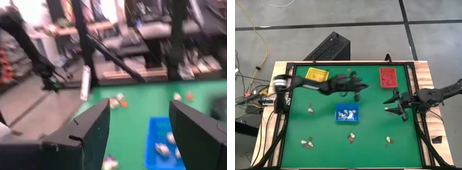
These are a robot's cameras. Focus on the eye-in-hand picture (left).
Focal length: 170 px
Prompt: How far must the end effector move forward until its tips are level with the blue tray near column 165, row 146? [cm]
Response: 21.6 cm

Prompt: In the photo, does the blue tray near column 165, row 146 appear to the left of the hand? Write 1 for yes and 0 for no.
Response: 0

